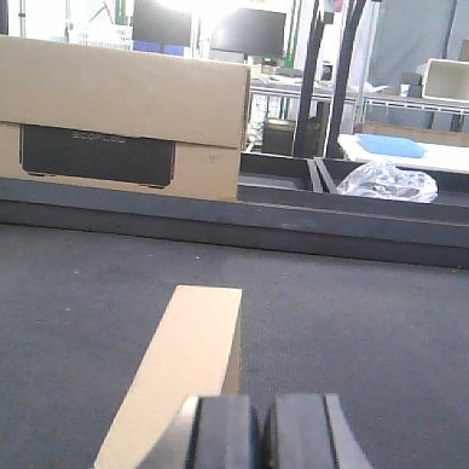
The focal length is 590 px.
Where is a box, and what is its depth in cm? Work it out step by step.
Pixel: (56, 111)
Edges: (83, 185), (99, 48)
Size in pixels = sqrt((99 - 83)^2 + (185 - 48)^2) = 138 px
Actual size: about 21.7 cm
Depth = focal length * actual size / size in pixels = 590 * 21.7 / 138 = 92.8 cm
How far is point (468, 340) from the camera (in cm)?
77.9
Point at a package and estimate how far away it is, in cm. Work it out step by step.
Pixel: (381, 180)
Edges: (348, 175), (435, 184)
Size in pixels = sqrt((435 - 348)^2 + (184 - 175)^2) = 87 px
Actual size: about 24.8 cm
Depth = focal length * actual size / size in pixels = 590 * 24.8 / 87 = 168.2 cm
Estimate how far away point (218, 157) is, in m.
0.984
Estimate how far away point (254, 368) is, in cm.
65.8
